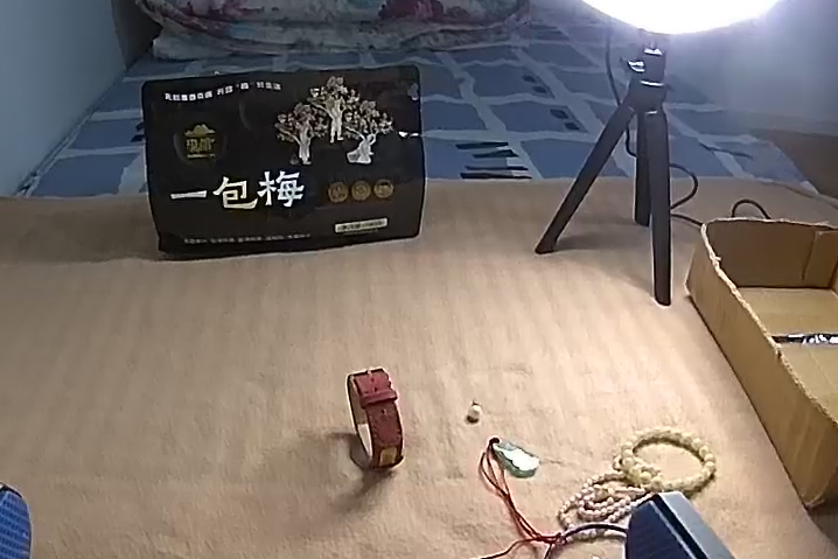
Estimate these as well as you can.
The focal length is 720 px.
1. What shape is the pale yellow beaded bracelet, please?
A round ring.
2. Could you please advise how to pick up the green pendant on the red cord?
Grip it gently and avoid snagging the cord.
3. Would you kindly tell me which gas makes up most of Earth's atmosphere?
Nitrogen makes up most of Earth's atmosphere.
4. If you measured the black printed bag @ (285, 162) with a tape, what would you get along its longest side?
It measures roughly 238 millimetres.
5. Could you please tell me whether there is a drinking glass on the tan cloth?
No, there is no drinking glass on the tan cloth.
